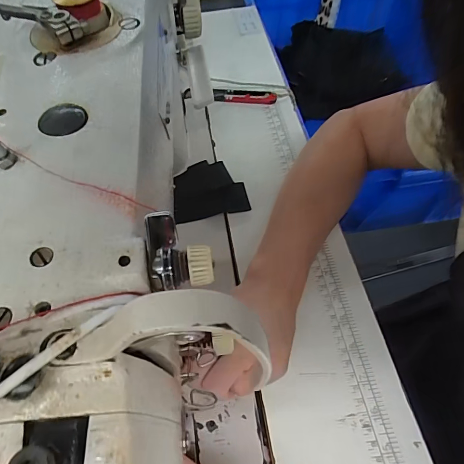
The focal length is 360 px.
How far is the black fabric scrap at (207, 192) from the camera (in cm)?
39.5
